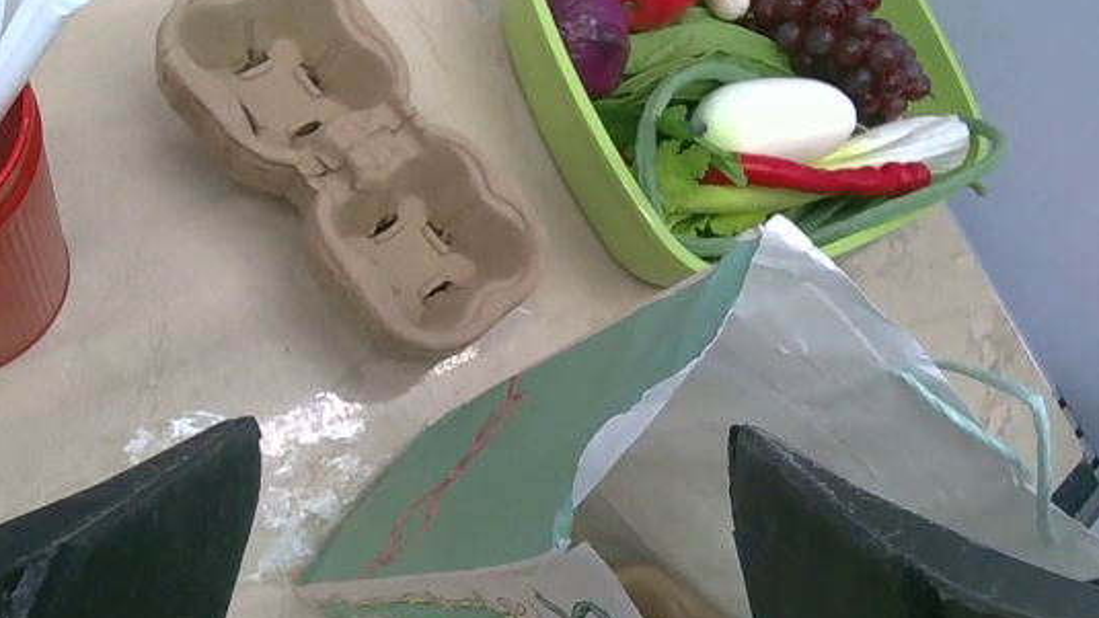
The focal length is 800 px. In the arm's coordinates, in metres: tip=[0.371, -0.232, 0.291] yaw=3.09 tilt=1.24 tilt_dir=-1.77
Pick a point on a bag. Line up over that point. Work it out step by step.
Bag: at (455, 573)
Where the gripper would land: (282, 549)
Offset right in the picture ≈ 0.017 m
Offset up in the picture ≈ -0.020 m
Picture right, in the arm's axes = (cos(yaw), sin(yaw)) = (cos(3.09), sin(3.09)) = (-0.999, 0.052)
Picture up, in the arm's axes = (-sin(yaw), cos(yaw)) = (-0.052, -0.999)
Move = offset right × picture right + offset up × picture up = 0.017 × (-0.999, 0.052) + (-0.020) × (-0.052, -0.999) = (-0.016, 0.021) m
New position = tip + move = (0.371, -0.232) + (-0.016, 0.021) = (0.355, -0.211) m
Distance to move = √((-0.016)² + 0.021²) = 0.026 m
Already lined up (within 0.02 m)? 0.026 ≥ 0.02, so no
